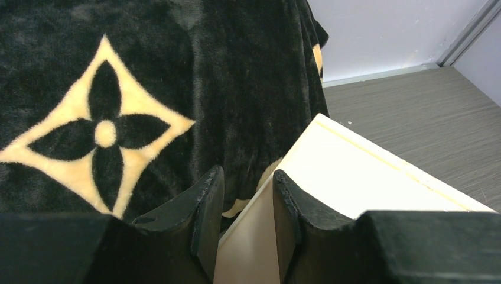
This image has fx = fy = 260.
**Question:** distance left right from fingers to the cream box at pixel x=366, y=178, in centimeters?
**Answer:** 6.8 cm to the right.

